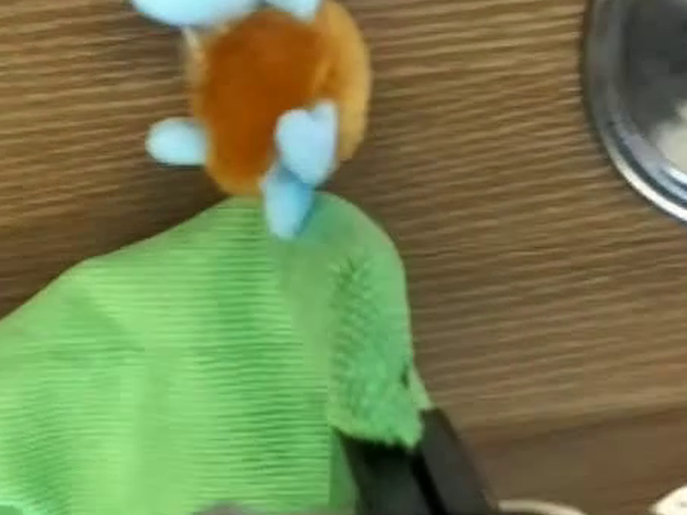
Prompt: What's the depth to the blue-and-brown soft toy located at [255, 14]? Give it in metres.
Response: 0.239 metres

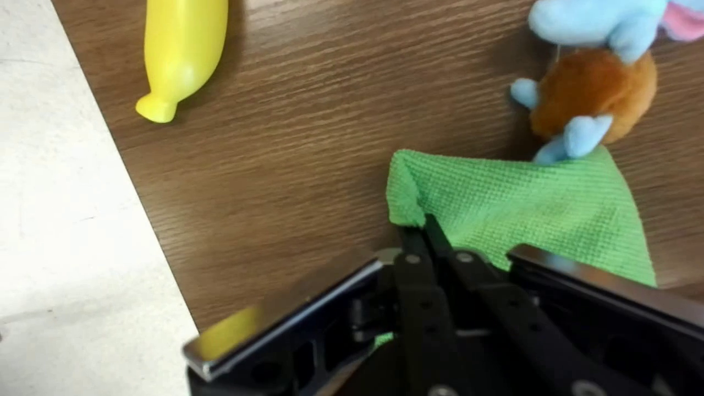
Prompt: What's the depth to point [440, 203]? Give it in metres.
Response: 0.168 metres

